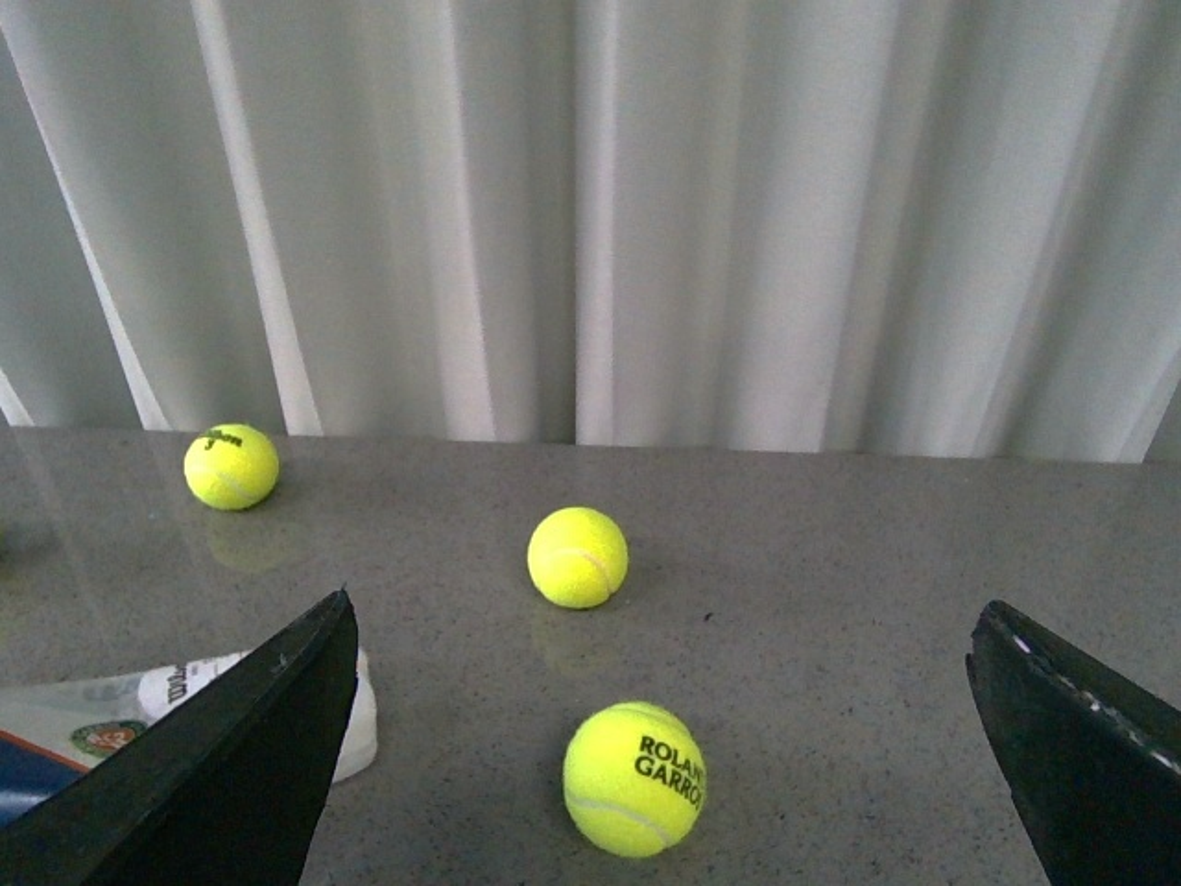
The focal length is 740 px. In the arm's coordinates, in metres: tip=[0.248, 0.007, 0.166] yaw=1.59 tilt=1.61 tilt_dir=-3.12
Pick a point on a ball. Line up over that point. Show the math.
Ball: pixel (633, 770)
Spot straight below the gripper: below the image
Offset right in the image ≈ 0.004 m
Offset up in the image ≈ 0.144 m
Image right, in the arm's axes = (cos(yaw), sin(yaw)) = (cos(1.59), sin(1.59)) = (-0.019, 1.000)
Image up, in the arm's axes = (-sin(yaw), cos(yaw)) = (-1.000, -0.019)
Move = offset right * image right + offset up * image up = 0.004 * (-0.019, 1.000) + 0.144 * (-1.000, -0.019) = (-0.144, 0.001) m
New position = tip + move = (0.248, 0.007) + (-0.144, 0.001) = (0.104, 0.008) m
Length of the move = sqrt((-0.144)^2 + 0.001^2) = 0.144 m
Lined up before moving (within 0.02 m)? 0.144 >= 0.02, so no
